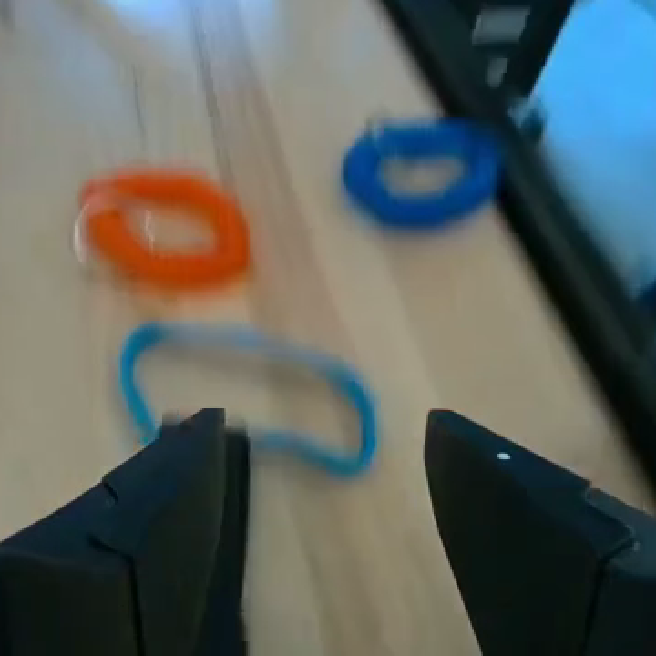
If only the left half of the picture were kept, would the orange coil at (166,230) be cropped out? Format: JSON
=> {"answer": "no"}
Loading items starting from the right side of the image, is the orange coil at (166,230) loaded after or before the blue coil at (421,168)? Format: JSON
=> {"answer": "after"}
